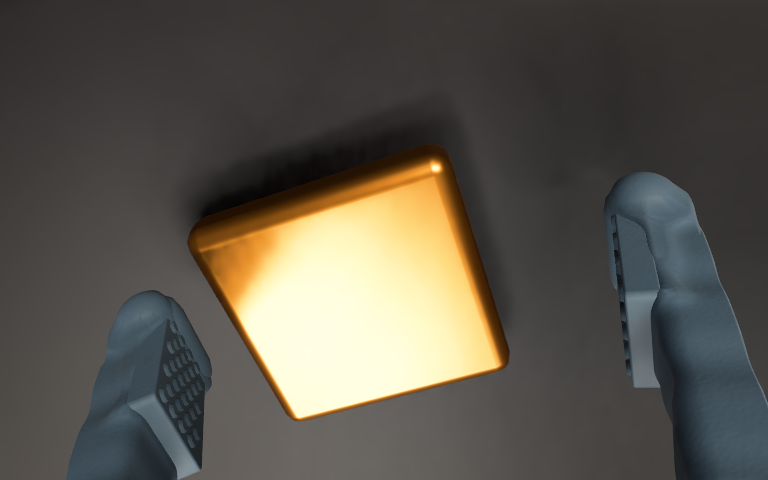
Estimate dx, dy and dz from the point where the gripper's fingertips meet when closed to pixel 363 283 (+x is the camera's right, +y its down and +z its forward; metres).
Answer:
(-0.007, 0.001, 0.006)

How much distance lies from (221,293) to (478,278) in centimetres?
6.7

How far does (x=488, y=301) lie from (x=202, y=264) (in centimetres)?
7.4

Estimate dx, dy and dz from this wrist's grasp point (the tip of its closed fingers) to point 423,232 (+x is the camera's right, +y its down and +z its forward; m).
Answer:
(0.008, -0.012, -0.001)

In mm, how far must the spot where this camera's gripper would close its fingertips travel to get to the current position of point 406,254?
8

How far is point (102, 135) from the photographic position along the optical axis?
5.42 inches

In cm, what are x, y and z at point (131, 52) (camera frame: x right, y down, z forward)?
(-5.9, -4.3, 12.8)

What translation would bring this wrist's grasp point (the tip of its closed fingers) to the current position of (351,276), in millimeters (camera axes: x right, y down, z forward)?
(-10, -1, 5)

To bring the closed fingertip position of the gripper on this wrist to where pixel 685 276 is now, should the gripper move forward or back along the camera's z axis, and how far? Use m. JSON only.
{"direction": "back", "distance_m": 0.041}

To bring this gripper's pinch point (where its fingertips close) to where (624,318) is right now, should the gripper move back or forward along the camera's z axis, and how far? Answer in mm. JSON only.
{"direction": "back", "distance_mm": 40}

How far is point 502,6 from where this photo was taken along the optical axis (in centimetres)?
12.3

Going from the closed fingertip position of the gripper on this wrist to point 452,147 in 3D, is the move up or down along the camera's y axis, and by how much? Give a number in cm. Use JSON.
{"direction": "up", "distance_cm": 3.4}

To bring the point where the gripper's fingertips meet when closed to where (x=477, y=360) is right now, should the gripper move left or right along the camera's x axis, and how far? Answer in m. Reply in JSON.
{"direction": "right", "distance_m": 0.024}

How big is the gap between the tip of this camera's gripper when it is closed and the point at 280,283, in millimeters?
29

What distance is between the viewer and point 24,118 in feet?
0.445

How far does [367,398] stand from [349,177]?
6.7 cm

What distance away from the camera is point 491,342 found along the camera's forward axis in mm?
151

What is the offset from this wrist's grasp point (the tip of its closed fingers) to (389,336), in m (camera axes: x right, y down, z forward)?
(0.000, 0.016, 0.014)

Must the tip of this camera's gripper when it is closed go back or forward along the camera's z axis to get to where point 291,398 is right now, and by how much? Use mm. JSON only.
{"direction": "forward", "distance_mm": 25}

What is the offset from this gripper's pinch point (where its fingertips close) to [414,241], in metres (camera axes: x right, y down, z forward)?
(0.006, -0.010, 0.000)
